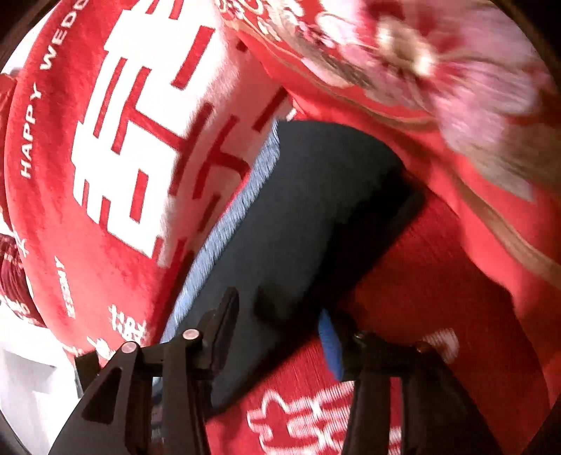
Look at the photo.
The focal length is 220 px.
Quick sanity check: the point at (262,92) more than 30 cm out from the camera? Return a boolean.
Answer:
False
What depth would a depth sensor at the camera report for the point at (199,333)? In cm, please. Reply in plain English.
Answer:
Estimated at 7.7 cm.
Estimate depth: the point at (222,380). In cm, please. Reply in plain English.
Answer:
Roughly 14.5 cm from the viewpoint.
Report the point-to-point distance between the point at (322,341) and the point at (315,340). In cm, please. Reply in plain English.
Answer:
My estimate is 1.7 cm.
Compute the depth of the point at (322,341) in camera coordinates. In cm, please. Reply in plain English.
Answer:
The camera is 9.2 cm from the point at (322,341).
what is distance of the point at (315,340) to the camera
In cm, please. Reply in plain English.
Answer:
The point at (315,340) sits about 10.8 cm away.
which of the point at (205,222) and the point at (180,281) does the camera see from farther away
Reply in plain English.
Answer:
The more distant is the point at (180,281).
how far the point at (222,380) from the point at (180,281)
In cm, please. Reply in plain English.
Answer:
Around 23.1 cm, point to point.
